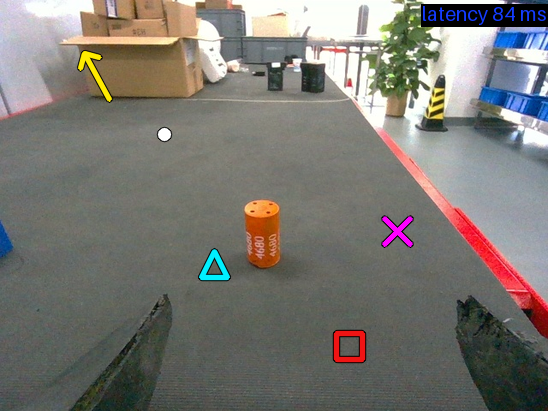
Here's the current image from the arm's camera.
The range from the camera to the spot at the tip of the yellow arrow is 143.9 centimeters.
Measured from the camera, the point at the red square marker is 34.1 centimeters away.
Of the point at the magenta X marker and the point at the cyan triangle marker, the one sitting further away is the point at the magenta X marker.
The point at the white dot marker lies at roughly 101.4 centimeters from the camera.
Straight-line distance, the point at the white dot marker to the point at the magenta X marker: 75.8 centimeters.
